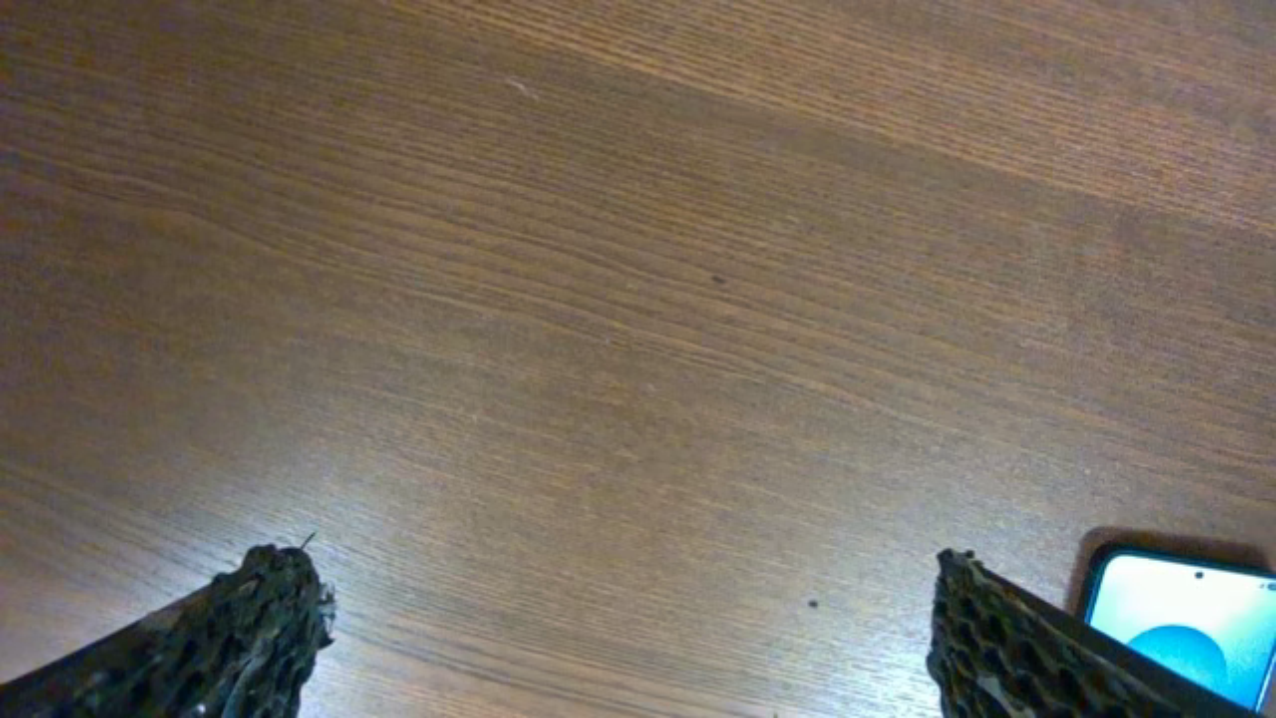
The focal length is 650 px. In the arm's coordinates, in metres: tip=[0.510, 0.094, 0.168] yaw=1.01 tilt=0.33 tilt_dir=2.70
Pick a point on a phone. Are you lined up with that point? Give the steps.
Phone: at (1181, 607)
Spot straight below the gripper: (656, 389)
Offset right in the picture ≈ 0.219 m
Offset up in the picture ≈ -0.088 m
Picture right, in the arm's axes = (cos(yaw), sin(yaw)) = (cos(1.01), sin(1.01)) = (0.532, 0.847)
Picture up, in the arm's axes = (-sin(yaw), cos(yaw)) = (-0.847, 0.532)
Move = offset right · picture right + offset up · picture up = 0.219 · (0.532, 0.847) + (-0.088) · (-0.847, 0.532) = (0.191, 0.139) m
New position = tip + move = (0.510, 0.094) + (0.191, 0.139) = (0.701, 0.233) m
Distance to move = √(0.191² + 0.139²) = 0.236 m
Lined up (within 0.02 m)? 0.236 ≥ 0.02, so no
